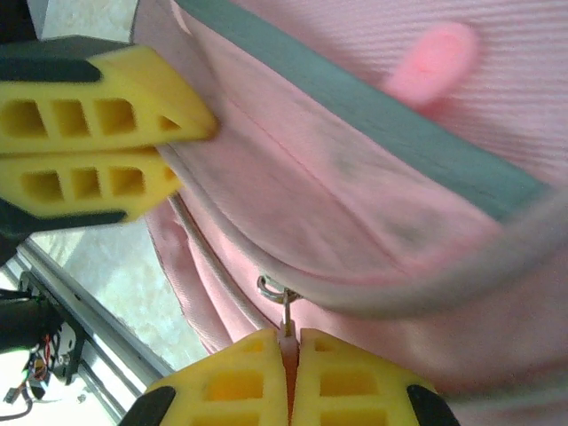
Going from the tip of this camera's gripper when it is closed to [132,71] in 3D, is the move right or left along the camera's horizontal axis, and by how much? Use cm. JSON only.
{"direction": "left", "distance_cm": 4.4}

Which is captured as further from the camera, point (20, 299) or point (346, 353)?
point (20, 299)

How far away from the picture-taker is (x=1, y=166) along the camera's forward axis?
97mm

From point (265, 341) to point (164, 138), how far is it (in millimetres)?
68

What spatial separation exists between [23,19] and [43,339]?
0.428 meters

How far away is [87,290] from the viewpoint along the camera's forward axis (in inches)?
15.71

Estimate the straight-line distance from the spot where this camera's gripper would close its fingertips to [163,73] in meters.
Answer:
0.092

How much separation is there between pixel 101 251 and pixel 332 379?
0.381 m

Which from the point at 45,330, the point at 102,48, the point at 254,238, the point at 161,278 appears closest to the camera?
the point at 254,238

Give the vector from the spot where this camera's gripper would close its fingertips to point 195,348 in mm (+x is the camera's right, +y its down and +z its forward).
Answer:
(-72, 71, 189)

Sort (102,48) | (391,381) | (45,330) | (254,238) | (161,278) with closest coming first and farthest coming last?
(391,381) < (254,238) < (102,48) < (161,278) < (45,330)

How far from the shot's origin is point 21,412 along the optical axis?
1.494 ft

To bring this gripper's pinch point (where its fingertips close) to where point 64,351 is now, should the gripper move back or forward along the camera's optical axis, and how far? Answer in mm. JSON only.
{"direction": "forward", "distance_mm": 309}

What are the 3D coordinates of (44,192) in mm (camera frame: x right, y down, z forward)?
(-74, -8, 107)

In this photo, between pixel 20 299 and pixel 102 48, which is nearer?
pixel 102 48

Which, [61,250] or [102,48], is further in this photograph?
[61,250]

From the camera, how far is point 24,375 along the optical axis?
45.0 centimetres

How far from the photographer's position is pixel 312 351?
0.077 meters

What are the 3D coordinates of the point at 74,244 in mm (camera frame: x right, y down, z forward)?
(-260, 34, 429)

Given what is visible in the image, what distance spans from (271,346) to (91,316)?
38.4 centimetres

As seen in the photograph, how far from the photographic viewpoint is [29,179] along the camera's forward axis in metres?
0.103

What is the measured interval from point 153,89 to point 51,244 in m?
0.470

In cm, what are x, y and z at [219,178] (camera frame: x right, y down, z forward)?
(-1.9, -1.1, 10.1)

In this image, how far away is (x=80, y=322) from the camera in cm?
40.4

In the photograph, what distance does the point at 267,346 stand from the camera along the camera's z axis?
80 mm

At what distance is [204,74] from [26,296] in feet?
1.540

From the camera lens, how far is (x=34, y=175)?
4.09 inches
